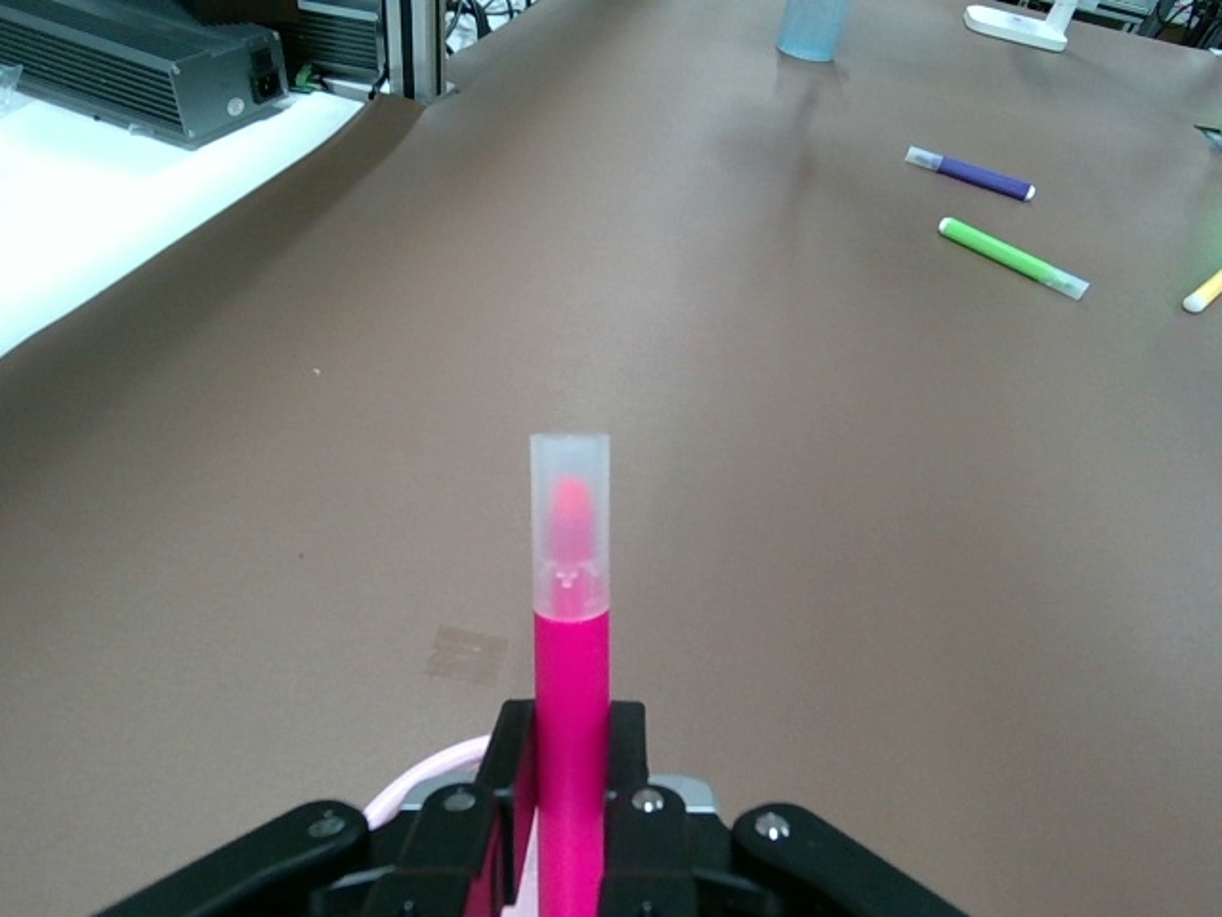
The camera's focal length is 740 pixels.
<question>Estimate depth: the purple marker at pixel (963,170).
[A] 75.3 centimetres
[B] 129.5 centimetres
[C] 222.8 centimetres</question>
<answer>A</answer>
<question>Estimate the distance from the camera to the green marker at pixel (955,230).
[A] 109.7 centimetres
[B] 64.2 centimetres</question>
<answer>B</answer>
